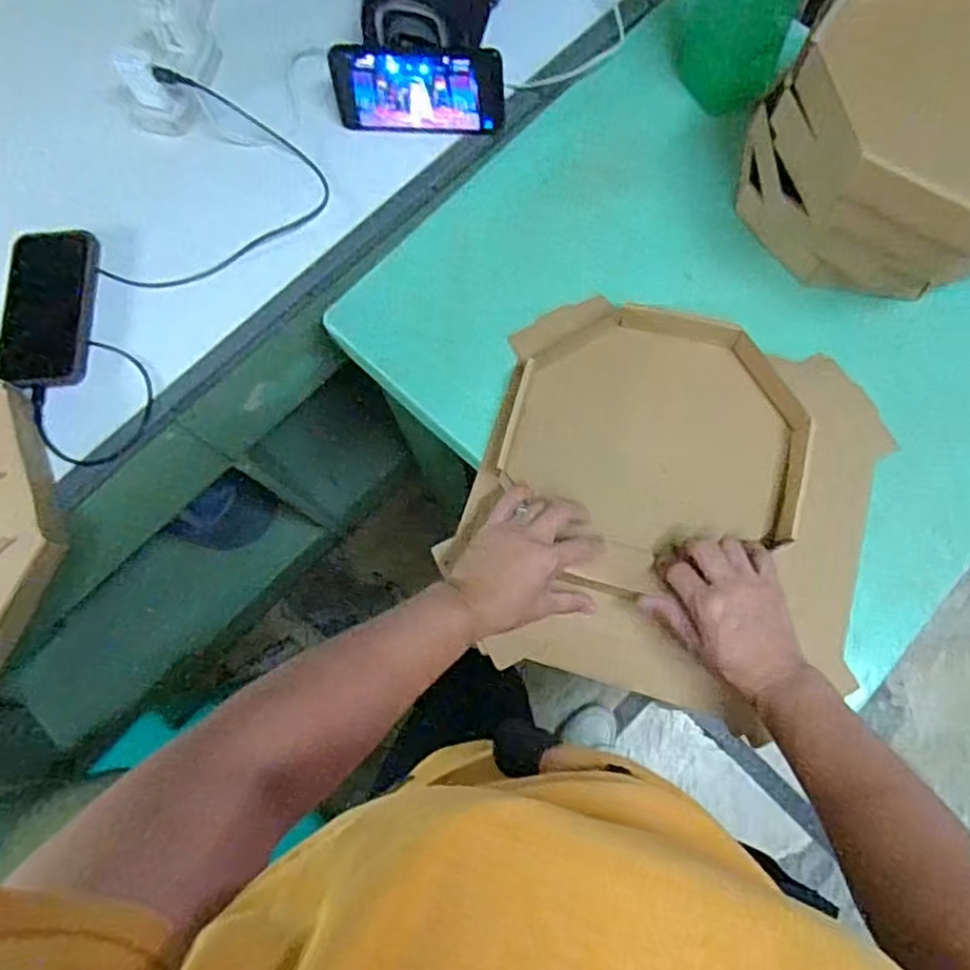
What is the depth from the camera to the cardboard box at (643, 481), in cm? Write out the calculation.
Edges: (434, 551), (857, 680)
Actual span parallel to the image plane ≈ 38.9 cm
Apparent span = sqrt((857 - 434)^2 + (680 - 551)^2) = 442 px
Focal length ≈ 700 px
Distance from the camera = focal length * actual span / apparent span = 700 * 38.9 / 442 = 61.6 cm
